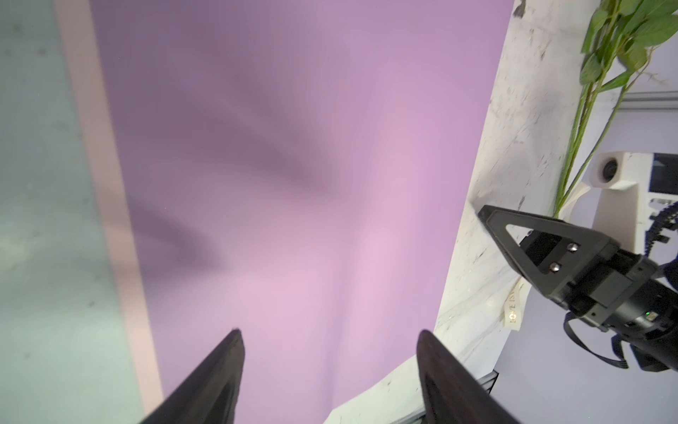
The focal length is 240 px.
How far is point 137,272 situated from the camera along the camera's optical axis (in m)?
0.099

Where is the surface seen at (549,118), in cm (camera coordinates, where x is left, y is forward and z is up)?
(-29.4, 32.5, 11.6)

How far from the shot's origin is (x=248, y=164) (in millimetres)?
112

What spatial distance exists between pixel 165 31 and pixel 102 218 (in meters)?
0.067

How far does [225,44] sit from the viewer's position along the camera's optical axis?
94 millimetres

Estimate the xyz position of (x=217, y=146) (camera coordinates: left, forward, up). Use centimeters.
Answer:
(5.0, 10.3, 2.5)

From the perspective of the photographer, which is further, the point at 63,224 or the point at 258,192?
the point at 258,192

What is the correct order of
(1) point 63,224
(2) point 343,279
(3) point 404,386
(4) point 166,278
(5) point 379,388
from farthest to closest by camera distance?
(3) point 404,386 → (5) point 379,388 → (2) point 343,279 → (4) point 166,278 → (1) point 63,224

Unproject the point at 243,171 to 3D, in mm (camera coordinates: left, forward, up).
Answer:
(42, 112, 17)

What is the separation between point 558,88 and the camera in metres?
0.312

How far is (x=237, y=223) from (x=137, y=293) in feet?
0.155

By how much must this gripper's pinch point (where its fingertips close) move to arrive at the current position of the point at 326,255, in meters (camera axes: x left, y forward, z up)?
(0.005, 0.062, 0.023)

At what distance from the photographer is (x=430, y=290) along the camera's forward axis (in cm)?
25.9

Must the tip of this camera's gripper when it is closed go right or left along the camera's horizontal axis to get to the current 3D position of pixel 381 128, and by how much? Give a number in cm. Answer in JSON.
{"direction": "right", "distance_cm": 3.1}

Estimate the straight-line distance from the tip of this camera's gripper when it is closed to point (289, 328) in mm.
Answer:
71

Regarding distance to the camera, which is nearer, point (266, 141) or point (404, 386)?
point (266, 141)

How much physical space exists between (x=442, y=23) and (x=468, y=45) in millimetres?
36

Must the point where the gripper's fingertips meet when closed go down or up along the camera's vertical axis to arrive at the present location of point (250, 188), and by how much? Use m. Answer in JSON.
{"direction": "up", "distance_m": 0.060}

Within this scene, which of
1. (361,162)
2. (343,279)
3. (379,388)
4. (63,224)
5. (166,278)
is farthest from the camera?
(379,388)

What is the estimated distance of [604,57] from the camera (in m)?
0.345

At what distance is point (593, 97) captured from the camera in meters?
0.381

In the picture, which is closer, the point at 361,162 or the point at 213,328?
the point at 213,328

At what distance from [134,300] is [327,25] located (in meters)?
0.144

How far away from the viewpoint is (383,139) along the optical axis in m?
0.155

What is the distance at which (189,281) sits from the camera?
0.366 feet

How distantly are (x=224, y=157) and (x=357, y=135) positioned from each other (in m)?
0.075
